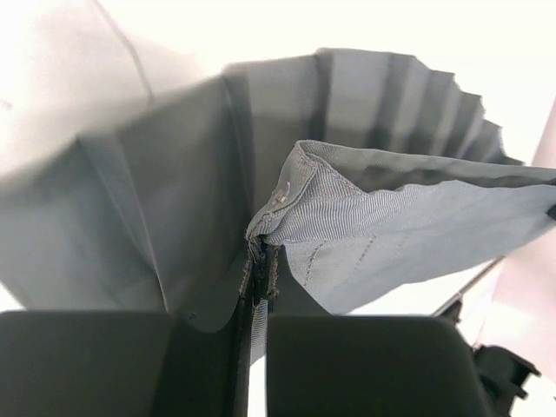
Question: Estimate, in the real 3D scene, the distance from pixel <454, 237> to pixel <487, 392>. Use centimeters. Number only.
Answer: 34.7

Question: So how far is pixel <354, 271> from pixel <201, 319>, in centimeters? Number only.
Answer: 18.4

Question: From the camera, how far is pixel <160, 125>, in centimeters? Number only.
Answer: 17.6

